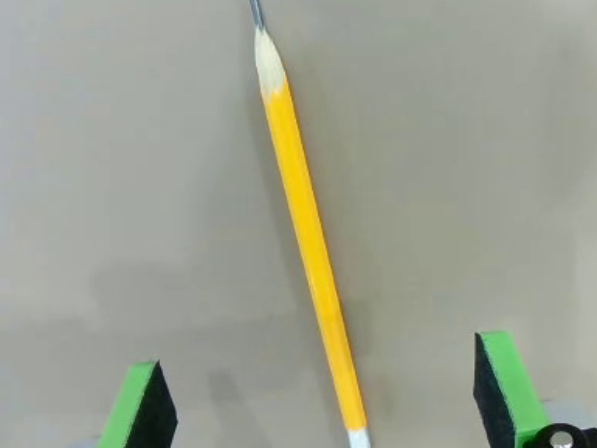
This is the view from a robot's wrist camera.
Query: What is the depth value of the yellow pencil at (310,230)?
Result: Around 162 mm.
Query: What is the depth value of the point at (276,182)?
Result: Around 164 mm.
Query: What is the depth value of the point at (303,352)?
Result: Around 186 mm.
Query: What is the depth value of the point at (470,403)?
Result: Around 191 mm.
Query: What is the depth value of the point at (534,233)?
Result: Around 164 mm.
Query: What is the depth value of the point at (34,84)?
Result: Around 158 mm.
